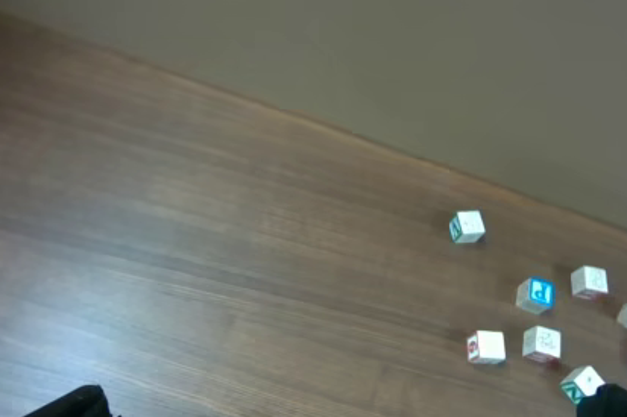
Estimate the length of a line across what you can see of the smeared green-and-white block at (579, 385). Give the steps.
Actual span ≈ 4.0 cm
Endpoints: (568, 395), (596, 371)
Apparent span = √((596 - 568)² + (395 - 371)²) = 37 px
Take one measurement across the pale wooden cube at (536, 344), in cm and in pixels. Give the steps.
Actual span ≈ 4.0 cm
Endpoints: (523, 344), (560, 344)
Apparent span = 560 - 523 = 37 px
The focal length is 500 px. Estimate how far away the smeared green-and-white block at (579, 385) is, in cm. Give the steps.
Depth = focal length × actual span / apparent span = 500 × 4.0 / 37 = 54.1 cm
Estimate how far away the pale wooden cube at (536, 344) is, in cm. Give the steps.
Depth = focal length × actual span / apparent span = 500 × 4.0 / 37 = 54.1 cm
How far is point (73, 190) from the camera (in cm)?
54.6
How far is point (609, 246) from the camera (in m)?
0.661
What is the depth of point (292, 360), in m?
0.508
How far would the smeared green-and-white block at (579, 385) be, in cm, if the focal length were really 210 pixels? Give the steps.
Depth = focal length × actual span / apparent span = 210 × 4.0 / 37 = 22.7 cm
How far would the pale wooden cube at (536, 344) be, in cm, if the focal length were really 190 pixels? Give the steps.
Depth = focal length × actual span / apparent span = 190 × 4.0 / 37 = 20.5 cm
